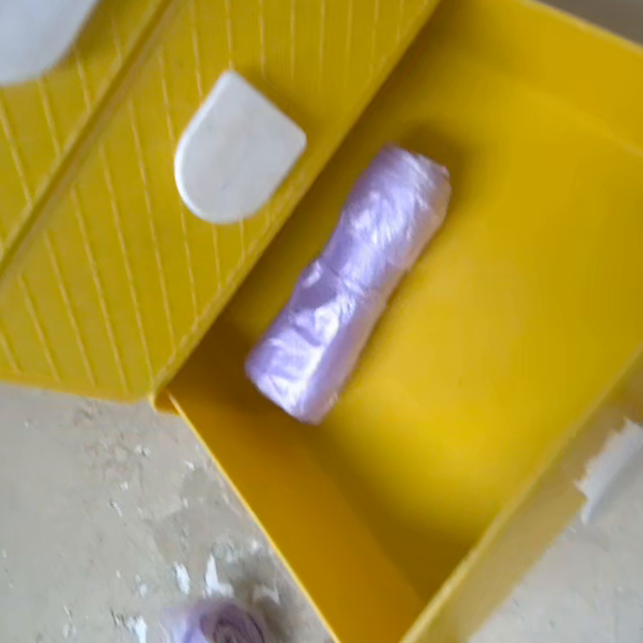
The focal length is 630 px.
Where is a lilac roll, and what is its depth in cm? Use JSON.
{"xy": [309, 349], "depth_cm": 25.3}
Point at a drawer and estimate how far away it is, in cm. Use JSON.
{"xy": [638, 186], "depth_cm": 23.2}
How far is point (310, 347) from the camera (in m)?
0.253
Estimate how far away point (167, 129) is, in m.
0.178
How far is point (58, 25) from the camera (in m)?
0.136
